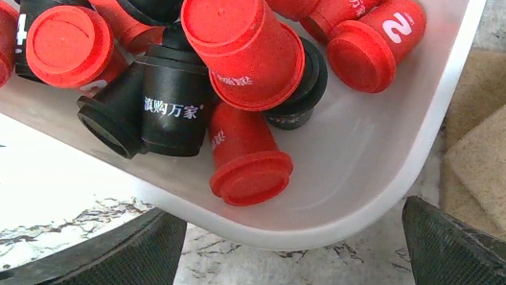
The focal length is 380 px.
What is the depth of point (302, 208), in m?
0.177
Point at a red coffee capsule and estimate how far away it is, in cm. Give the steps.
Position in the image: (254, 171)
Edges: (214, 154), (284, 153)
Apparent size = √((284 - 214)² + (154 - 153)²) = 70 px
Actual size ≈ 2.9 cm
Distance = focal length × actual size / apparent size = 380 × 2.9 / 70 = 15.7 cm
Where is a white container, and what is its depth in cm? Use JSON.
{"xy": [360, 152], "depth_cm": 18.2}
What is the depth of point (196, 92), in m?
0.147
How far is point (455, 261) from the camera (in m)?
0.100
